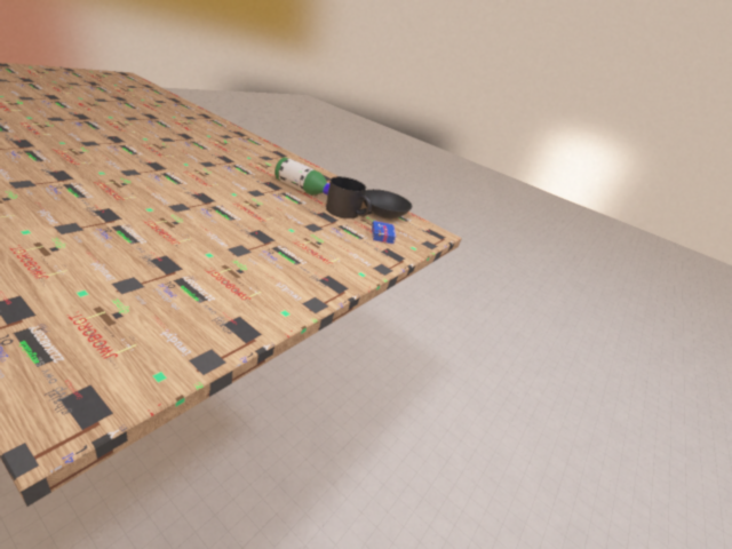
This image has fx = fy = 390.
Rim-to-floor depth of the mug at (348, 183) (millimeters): 71 mm
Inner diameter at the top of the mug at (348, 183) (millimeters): 87 mm
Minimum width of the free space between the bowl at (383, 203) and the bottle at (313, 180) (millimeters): 71 mm
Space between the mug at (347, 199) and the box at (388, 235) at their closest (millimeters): 22 mm
